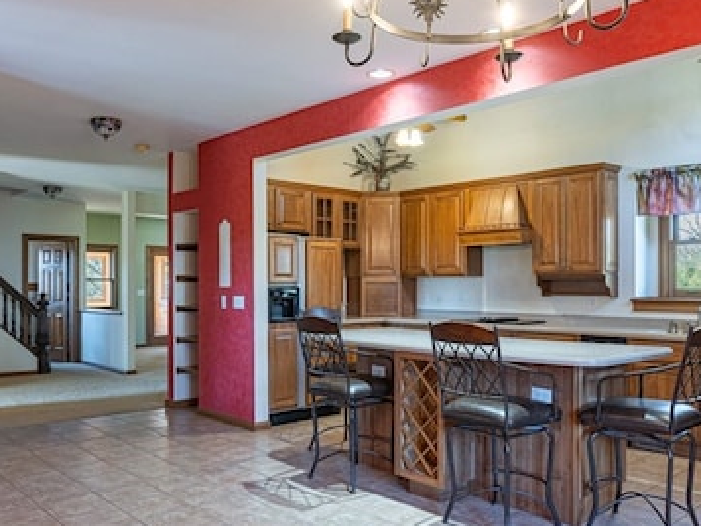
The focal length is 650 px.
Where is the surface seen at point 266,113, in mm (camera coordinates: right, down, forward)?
(-688, -1218, 5329)

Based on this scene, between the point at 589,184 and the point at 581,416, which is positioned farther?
the point at 589,184

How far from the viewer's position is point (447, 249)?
262 inches

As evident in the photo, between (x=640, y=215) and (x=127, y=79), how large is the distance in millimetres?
4237

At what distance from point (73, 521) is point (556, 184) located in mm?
4572

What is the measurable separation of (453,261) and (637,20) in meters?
3.60

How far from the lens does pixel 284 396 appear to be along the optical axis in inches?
235

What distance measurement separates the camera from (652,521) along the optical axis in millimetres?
3433

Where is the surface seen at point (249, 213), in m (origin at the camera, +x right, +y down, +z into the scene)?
(-0.90, -0.43, 5.71)

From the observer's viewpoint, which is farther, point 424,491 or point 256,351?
point 256,351

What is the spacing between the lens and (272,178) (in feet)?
21.1

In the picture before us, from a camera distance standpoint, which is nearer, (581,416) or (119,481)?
(581,416)

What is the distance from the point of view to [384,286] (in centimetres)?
715

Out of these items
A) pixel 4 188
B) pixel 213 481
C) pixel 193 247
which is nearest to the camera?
pixel 213 481

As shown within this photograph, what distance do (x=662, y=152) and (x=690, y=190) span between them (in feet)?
1.32

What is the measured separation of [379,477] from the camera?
4.22m

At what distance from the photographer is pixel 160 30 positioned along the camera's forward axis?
3.59 m

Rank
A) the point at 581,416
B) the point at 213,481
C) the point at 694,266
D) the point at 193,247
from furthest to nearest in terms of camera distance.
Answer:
the point at 193,247, the point at 694,266, the point at 213,481, the point at 581,416

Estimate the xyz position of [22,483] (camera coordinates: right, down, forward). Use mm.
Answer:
(-2111, 1421, 4107)

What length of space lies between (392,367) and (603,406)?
1.37 metres

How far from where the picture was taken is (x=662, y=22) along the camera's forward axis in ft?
10.3

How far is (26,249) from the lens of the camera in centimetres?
1015

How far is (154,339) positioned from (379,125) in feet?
33.7
